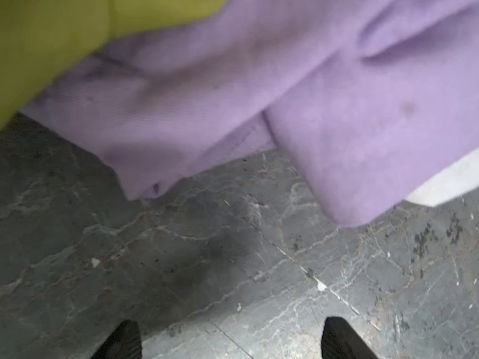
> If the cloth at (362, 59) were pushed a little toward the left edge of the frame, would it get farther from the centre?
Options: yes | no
no
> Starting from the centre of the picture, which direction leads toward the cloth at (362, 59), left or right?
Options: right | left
right
